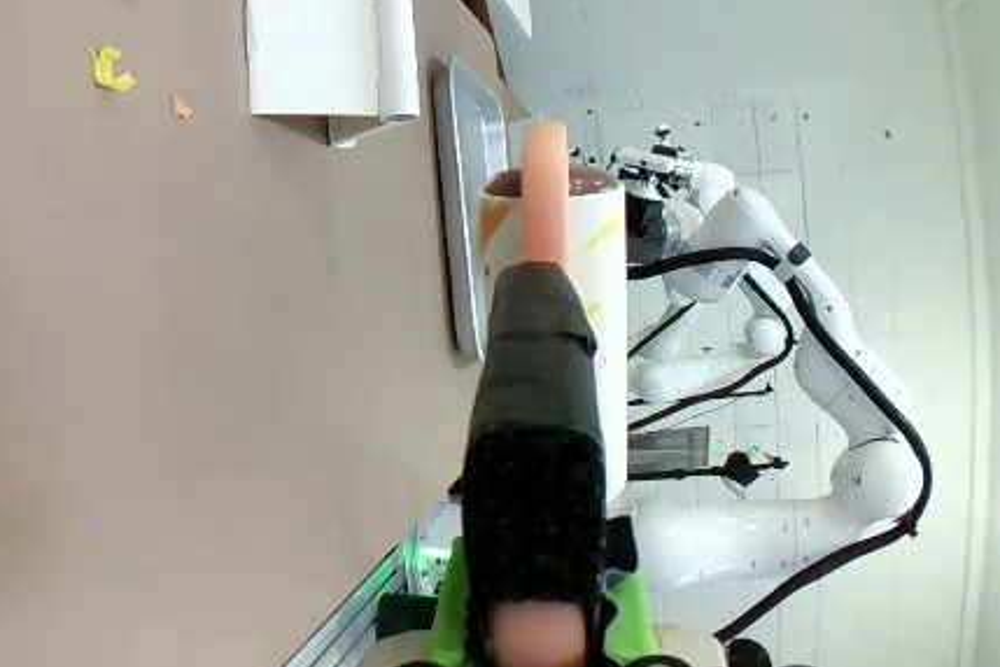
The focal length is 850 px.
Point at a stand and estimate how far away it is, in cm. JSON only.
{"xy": [322, 38], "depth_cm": 51.8}
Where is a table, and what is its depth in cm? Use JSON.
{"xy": [31, 434], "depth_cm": 29.8}
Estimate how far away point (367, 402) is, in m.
0.67
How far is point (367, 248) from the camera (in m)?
0.69
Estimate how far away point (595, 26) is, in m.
4.17
